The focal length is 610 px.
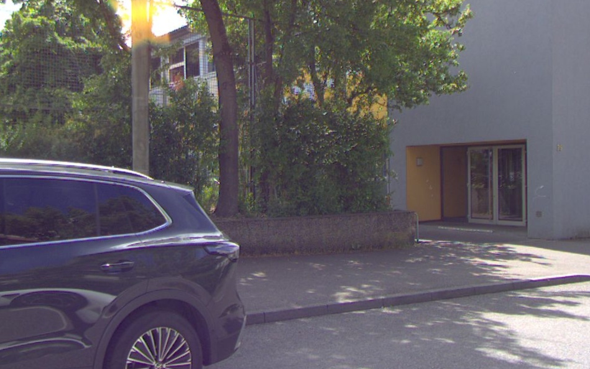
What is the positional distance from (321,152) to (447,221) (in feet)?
31.4

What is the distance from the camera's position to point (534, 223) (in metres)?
19.4

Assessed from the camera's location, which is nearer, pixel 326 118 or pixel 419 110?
pixel 326 118

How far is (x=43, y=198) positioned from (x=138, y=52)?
5.42 meters

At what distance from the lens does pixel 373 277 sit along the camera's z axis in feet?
32.4

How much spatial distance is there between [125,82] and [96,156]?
1345 millimetres

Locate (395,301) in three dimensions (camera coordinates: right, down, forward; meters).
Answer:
(1.31, 1.52, 8.68)

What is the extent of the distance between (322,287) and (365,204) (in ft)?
19.5

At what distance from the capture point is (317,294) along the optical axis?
8215mm

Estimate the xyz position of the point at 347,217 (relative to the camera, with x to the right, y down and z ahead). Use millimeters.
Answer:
(1090, 687, 13835)

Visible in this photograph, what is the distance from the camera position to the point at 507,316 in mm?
7949

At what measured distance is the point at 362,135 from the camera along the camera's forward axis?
1415cm

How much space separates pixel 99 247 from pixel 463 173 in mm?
20788

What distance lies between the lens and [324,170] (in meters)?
14.9

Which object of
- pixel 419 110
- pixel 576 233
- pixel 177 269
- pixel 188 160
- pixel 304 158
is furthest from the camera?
pixel 419 110

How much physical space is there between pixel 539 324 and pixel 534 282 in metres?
3.48

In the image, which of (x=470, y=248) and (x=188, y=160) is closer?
(x=188, y=160)

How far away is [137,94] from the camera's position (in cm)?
976

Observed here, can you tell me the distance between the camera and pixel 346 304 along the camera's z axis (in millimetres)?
8073

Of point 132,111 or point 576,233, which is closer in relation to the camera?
point 132,111

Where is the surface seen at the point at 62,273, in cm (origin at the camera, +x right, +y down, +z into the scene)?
(-136, 50, 342)

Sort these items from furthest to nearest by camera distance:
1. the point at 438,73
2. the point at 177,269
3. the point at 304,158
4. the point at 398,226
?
1. the point at 438,73
2. the point at 398,226
3. the point at 304,158
4. the point at 177,269

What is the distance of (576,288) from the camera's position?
10.3m
